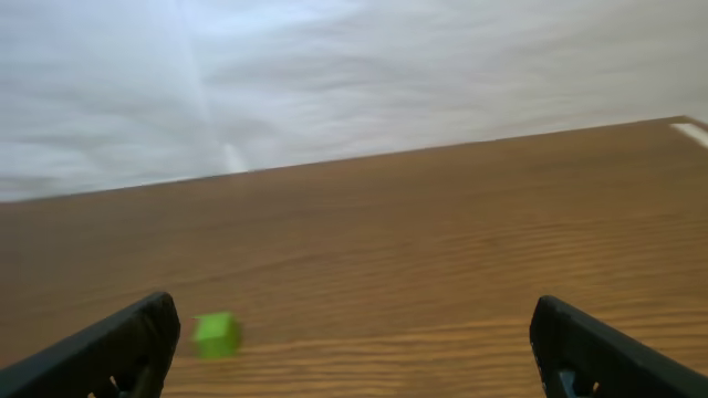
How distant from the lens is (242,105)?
0.60 metres

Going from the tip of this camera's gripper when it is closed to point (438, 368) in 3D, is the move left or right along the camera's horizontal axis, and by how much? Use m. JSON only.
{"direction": "right", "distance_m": 0.065}

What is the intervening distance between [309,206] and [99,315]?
0.897ft

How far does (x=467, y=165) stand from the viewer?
56.2cm

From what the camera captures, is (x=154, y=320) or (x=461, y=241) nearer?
(x=154, y=320)

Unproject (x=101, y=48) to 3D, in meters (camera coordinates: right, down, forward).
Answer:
(-0.384, -0.237, 0.550)

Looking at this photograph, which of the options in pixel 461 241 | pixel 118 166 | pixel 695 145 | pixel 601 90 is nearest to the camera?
pixel 461 241

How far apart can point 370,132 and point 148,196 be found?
1.308 ft

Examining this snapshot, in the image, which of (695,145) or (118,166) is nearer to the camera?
(695,145)

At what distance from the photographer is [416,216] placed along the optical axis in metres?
0.46

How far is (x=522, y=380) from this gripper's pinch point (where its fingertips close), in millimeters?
222

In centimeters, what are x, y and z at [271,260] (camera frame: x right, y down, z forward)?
(-9.4, 6.7, 42.1)

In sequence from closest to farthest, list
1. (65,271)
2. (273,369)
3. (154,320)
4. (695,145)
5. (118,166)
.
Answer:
(154,320) → (273,369) → (65,271) → (695,145) → (118,166)

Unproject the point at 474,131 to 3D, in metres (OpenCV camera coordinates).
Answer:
(0.212, -0.125, 0.629)

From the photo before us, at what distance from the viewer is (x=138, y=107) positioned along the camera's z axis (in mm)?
598

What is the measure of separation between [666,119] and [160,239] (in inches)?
32.30

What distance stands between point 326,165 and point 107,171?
0.40 m

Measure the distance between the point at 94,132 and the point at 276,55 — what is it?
0.35 metres

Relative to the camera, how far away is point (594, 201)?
17.06 inches

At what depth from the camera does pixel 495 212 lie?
1.455ft

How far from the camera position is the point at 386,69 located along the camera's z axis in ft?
1.88

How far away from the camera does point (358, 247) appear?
0.42m

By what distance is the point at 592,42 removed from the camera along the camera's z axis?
558 millimetres

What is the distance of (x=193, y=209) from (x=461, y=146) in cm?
45.3

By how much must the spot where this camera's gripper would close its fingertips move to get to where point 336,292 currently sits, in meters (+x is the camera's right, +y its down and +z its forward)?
(-0.016, 0.059, 0.261)

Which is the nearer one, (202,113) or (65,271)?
(65,271)

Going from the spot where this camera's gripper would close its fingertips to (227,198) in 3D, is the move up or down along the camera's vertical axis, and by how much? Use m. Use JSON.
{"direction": "up", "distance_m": 0.038}
